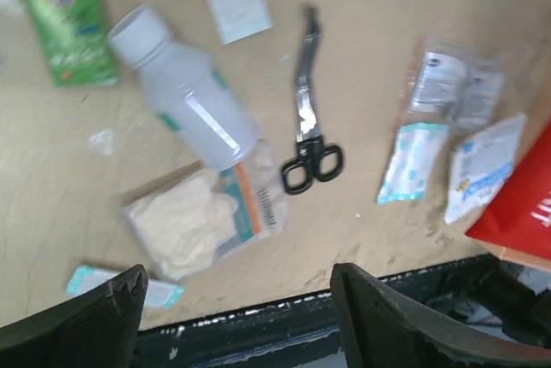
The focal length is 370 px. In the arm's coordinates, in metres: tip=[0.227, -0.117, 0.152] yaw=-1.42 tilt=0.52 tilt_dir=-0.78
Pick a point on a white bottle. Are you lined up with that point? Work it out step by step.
White bottle: at (189, 106)
Spot straight below the gripper: (168, 150)
Error right in the picture ≈ 0.007 m
Error up in the picture ≈ 0.042 m
Picture right, in the arm's axes = (cos(yaw), sin(yaw)) = (cos(-1.42), sin(-1.42)) = (0.150, -0.989)
Picture up, in the arm's axes = (-sin(yaw), cos(yaw)) = (0.989, 0.150)
Move = error right · picture right + error up · picture up = 0.007 · (0.150, -0.989) + 0.042 · (0.989, 0.150) = (0.043, -0.001) m
Target = tip + move = (0.227, -0.117) + (0.043, -0.001) = (0.270, -0.118) m
Distance to move = √(0.043² + (-0.001)²) = 0.043 m
Lined up (within 0.02 m)? 0.043 ≥ 0.02, so no
